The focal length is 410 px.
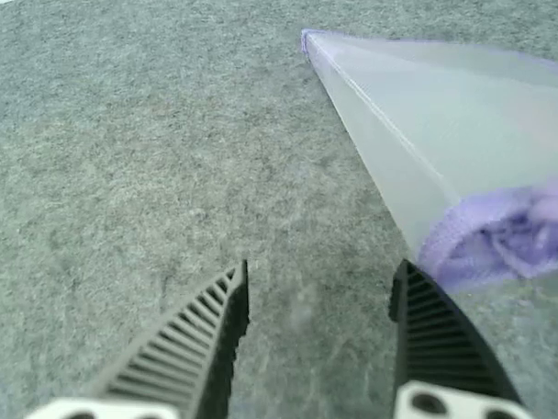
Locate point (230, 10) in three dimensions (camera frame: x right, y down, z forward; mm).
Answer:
(-40, -164, 342)

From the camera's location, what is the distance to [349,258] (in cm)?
22.6

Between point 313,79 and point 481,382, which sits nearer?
point 481,382

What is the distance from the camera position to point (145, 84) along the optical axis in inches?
12.10

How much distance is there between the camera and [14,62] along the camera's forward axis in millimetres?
332

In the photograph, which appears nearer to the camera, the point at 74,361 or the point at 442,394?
the point at 442,394

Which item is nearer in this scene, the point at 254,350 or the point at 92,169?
the point at 254,350

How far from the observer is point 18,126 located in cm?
29.7

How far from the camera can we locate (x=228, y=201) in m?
0.251

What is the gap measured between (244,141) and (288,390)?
0.503 ft

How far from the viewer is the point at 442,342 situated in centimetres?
8.8

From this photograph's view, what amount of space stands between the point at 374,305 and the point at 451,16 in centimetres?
23.7

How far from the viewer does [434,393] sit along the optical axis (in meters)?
0.073

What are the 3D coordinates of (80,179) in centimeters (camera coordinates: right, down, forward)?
(-12.8, -1.9, 26.9)

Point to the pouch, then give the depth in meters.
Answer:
(448, 123), 0.245 meters

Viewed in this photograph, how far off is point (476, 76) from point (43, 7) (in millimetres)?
362

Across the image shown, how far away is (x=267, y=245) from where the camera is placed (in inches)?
9.22
